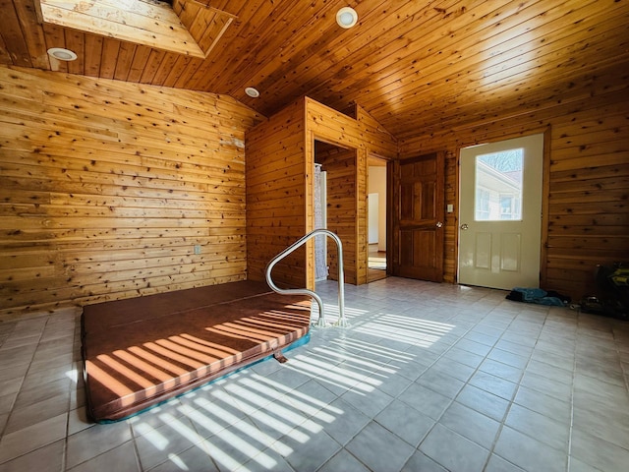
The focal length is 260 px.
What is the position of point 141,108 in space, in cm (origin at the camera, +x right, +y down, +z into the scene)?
(-230, -169, 344)

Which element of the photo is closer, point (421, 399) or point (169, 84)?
point (421, 399)

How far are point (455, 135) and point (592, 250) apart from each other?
2.35m

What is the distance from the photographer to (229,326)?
2277mm

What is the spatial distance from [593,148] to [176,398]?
15.9ft

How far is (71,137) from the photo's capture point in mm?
3025

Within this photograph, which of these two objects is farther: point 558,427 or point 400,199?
point 400,199

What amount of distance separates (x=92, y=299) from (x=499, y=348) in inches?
170

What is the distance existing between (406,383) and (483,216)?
3341 mm

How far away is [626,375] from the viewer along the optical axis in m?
1.68

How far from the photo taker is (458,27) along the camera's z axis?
8.64 feet

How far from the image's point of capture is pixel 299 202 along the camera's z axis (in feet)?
11.4

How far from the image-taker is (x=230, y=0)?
2.47m

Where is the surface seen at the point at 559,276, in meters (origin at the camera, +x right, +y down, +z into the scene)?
(3.16, 0.53, 3.35)

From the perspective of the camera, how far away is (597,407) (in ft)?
4.59

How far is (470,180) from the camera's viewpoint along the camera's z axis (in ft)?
13.3

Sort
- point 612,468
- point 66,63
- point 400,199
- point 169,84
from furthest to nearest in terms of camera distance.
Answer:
point 400,199, point 169,84, point 66,63, point 612,468

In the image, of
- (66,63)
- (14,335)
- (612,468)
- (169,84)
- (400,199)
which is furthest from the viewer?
(400,199)

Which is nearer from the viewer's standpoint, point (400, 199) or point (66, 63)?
point (66, 63)

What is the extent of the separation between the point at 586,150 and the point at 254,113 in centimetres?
466

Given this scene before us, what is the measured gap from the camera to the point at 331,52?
3.08 meters

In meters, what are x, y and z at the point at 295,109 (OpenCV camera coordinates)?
(-0.26, -1.70, 3.49)

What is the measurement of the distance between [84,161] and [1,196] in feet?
2.61
